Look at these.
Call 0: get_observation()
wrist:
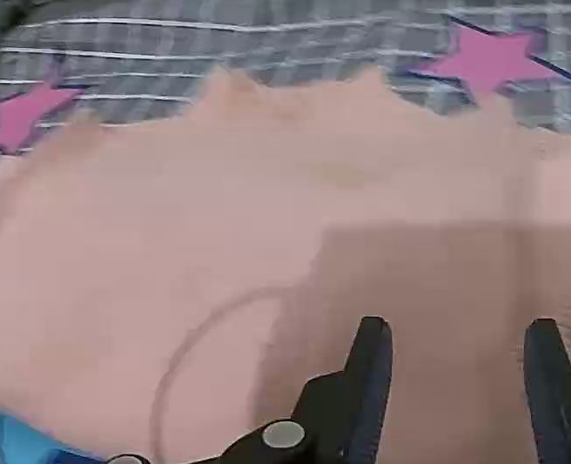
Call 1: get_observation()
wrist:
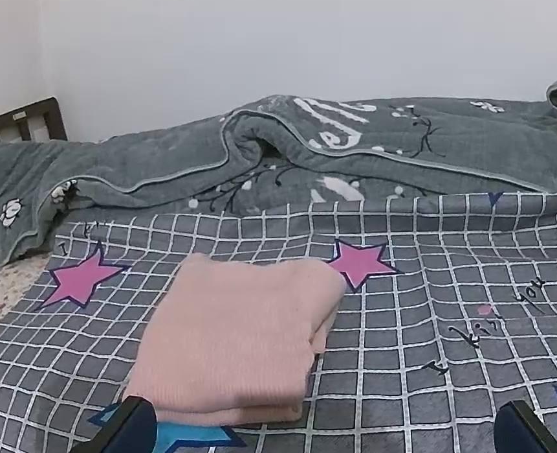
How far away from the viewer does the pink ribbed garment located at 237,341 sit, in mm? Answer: About 366 mm.
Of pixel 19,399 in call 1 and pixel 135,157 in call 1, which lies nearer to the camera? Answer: Pixel 19,399 in call 1.
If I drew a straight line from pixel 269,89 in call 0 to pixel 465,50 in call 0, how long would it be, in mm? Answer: About 151 mm.
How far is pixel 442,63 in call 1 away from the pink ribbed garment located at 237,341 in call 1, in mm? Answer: About 864 mm.
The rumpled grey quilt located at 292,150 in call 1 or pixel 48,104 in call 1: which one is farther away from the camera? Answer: Pixel 48,104 in call 1.
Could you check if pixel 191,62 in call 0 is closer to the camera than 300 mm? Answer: No.
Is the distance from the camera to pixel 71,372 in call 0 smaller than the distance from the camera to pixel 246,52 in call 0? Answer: Yes.
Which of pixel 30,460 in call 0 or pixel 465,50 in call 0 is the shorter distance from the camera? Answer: Pixel 30,460 in call 0.
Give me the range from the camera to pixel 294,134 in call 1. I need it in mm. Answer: About 713 mm.
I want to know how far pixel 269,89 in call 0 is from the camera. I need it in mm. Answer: About 398 mm.
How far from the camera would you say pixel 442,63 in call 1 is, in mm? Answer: About 890 mm.
